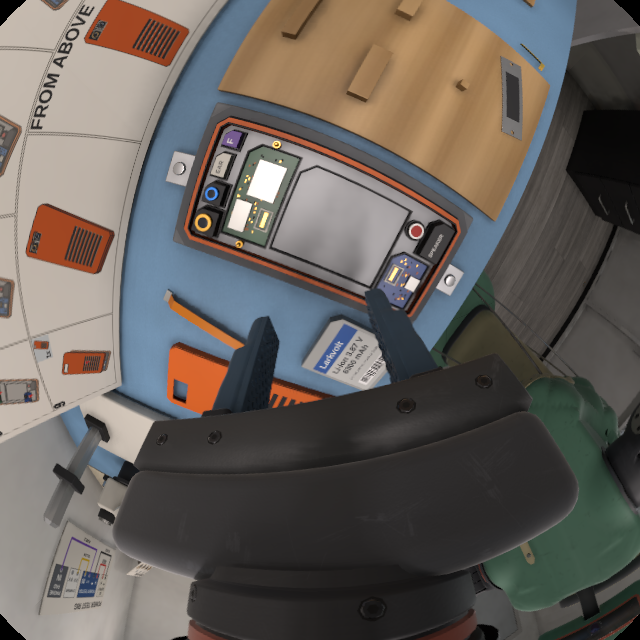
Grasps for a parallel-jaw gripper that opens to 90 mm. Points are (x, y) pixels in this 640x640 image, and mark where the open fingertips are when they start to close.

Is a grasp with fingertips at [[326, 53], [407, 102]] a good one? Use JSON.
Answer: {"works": true}

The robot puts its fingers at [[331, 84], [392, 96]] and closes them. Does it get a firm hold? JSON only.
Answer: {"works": true}

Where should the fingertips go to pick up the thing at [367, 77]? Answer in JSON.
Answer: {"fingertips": [[343, 63], [393, 85]]}

